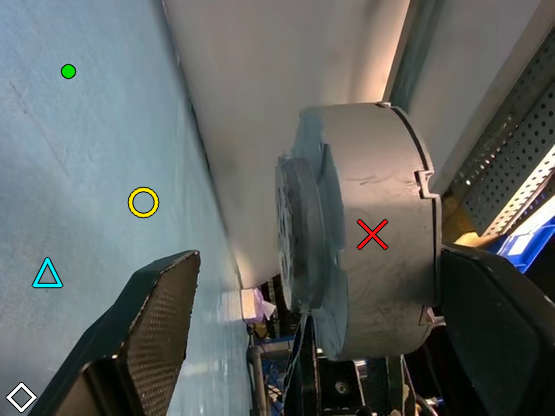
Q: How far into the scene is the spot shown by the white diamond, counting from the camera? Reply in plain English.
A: Roughly 127 mm.
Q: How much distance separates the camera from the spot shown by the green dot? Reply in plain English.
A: 195 mm or so.
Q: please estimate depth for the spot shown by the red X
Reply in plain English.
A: 84 mm.
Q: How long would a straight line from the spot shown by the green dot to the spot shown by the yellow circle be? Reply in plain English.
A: About 128 mm, straight-line.
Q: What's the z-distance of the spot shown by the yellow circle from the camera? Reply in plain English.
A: It's roughly 299 mm from the lens.
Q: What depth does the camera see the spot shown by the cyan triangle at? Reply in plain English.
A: Roughly 152 mm from the viewpoint.
